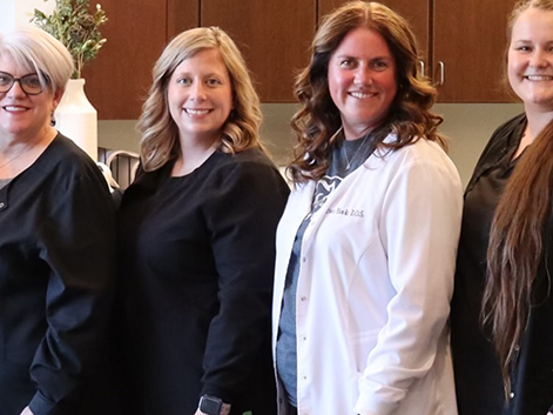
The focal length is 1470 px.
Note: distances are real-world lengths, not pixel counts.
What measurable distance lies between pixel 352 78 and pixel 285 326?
44cm

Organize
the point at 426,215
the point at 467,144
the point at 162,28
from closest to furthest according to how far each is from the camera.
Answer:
the point at 426,215 → the point at 162,28 → the point at 467,144

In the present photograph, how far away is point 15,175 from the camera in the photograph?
2771mm

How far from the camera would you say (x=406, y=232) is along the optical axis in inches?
94.3

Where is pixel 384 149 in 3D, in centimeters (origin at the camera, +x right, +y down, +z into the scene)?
(18, -10, 248)

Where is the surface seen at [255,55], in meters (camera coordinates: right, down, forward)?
(-0.07, -0.52, 5.11)

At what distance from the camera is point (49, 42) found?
2.78 metres

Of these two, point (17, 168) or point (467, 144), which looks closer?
point (17, 168)

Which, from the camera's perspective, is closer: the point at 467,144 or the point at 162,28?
the point at 162,28

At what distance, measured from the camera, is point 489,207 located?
247 cm

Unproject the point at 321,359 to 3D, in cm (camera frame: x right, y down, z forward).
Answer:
(7, 25, 247)

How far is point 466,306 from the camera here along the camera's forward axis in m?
2.47

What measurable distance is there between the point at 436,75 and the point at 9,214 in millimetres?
2822

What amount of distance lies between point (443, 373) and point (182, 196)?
0.61 metres

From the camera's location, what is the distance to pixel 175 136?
9.36 feet

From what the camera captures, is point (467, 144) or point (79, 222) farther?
point (467, 144)

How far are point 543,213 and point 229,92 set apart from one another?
711 millimetres

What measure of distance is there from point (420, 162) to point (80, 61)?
7.43 ft

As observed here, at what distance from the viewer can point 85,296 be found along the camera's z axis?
2668 mm

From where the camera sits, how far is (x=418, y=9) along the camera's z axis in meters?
5.24

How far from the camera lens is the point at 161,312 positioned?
9.01ft

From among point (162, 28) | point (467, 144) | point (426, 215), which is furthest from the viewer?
point (467, 144)

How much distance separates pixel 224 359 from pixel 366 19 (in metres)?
0.65
